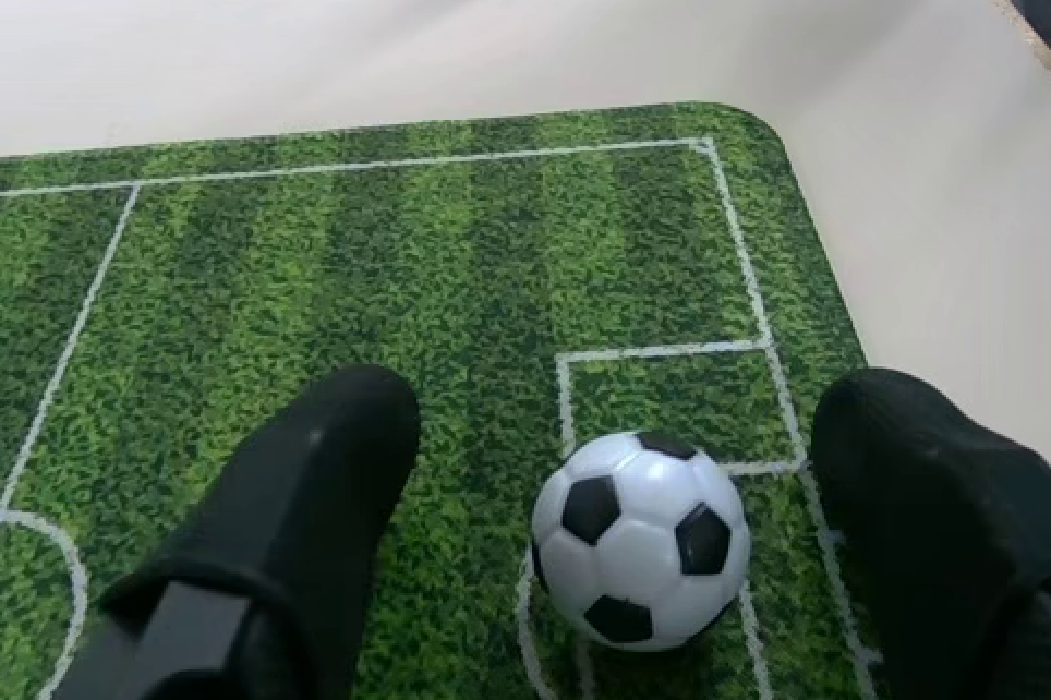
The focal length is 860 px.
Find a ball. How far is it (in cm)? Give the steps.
Pixel: (644, 544)
Endpoints: (568, 621), (712, 460)
Size in pixels = √((712 - 568)² + (621 - 460)²) = 216 px
Actual size ≈ 2.3 cm
Distance from the camera = focal length · actual size / size in pixels = 860 · 2.3 / 216 = 9.2 cm
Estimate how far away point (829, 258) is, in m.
0.136
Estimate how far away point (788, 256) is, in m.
0.137
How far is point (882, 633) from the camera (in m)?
0.090
